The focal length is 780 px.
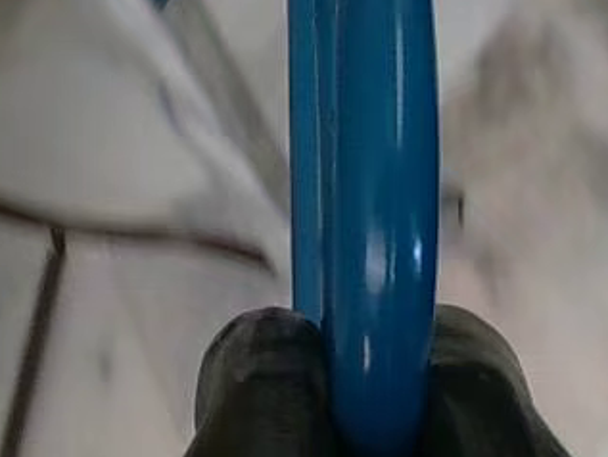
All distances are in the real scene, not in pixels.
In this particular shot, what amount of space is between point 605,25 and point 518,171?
0.644 feet

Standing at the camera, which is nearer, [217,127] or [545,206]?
[217,127]

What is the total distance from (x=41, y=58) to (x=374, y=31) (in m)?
0.940

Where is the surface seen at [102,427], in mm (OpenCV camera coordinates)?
(-196, 194, 740)

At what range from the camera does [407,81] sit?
0.233ft

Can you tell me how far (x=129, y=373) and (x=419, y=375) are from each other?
2.377 feet

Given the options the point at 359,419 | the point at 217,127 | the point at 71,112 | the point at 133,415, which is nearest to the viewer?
the point at 359,419

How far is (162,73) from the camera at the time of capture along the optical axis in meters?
0.225

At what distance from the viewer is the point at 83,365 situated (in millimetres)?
771

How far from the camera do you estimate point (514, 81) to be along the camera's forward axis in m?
0.814

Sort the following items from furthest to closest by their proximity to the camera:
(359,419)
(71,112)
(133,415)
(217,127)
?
(71,112) > (133,415) > (217,127) > (359,419)

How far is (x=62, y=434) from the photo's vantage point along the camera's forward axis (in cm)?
74.5

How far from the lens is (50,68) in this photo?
0.926m

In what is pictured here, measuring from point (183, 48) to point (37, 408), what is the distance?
633 millimetres

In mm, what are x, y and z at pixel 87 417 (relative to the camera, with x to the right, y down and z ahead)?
(-213, 186, 747)

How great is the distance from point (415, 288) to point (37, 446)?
0.760m

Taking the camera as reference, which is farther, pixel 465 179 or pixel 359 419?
pixel 465 179

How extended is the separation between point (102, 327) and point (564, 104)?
0.518 metres

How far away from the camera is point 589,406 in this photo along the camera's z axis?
0.657 meters

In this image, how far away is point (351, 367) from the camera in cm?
6.8

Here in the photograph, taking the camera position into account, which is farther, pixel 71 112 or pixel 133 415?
pixel 71 112

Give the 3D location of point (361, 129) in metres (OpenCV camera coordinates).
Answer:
(0.005, -0.009, 0.071)

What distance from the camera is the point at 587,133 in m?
0.772
